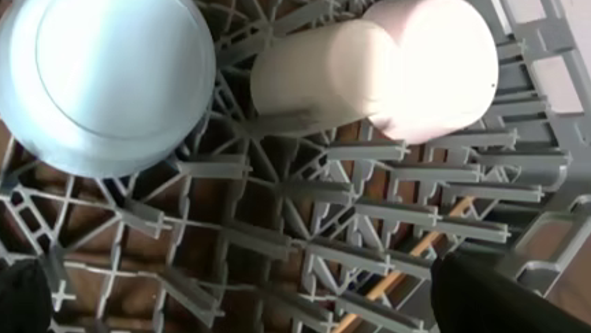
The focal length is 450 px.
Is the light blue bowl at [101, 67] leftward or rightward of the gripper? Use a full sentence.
The lateral correction needed for the light blue bowl is to the left.

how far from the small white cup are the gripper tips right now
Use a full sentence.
The gap from the gripper tips to the small white cup is around 18.8cm.

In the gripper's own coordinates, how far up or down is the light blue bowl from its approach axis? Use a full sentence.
Measured in the wrist cam image, the light blue bowl's vertical distance from the end effector's aim line is 0.5cm up.

